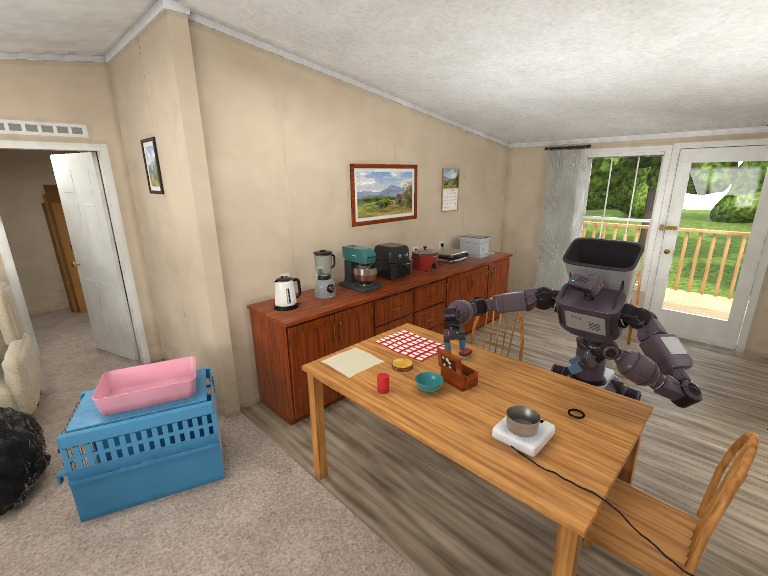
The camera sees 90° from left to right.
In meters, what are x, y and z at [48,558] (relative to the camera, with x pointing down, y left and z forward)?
(1.317, 1.634, 1.866)

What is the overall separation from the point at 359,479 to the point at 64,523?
1591mm

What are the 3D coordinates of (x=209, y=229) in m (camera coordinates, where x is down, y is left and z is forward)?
(-0.392, 1.171, 2.571)

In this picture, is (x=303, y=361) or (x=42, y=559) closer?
(x=42, y=559)

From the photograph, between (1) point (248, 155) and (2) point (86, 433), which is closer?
(2) point (86, 433)

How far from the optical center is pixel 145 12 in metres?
2.338

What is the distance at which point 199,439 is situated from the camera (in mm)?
2218

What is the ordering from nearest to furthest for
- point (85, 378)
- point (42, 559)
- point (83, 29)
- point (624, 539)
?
point (624, 539) < point (42, 559) < point (83, 29) < point (85, 378)

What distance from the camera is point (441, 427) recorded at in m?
1.613

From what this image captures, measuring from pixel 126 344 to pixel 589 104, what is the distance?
4.898 metres

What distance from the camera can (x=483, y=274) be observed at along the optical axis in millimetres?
4281

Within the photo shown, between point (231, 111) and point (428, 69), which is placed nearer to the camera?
point (231, 111)

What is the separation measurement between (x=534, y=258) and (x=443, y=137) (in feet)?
7.048

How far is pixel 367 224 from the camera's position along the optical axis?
3.604 meters

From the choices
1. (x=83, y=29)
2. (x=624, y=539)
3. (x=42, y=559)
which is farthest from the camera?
(x=83, y=29)

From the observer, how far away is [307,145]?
3018 mm

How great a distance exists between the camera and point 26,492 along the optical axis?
2216 millimetres

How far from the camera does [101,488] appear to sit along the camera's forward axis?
2.057 m

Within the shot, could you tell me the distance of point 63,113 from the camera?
3048 mm

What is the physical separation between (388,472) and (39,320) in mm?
5309

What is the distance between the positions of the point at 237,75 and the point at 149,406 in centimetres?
214.2

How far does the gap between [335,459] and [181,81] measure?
2525 millimetres

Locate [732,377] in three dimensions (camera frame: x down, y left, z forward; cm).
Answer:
(80.1, -311.9, 343.1)
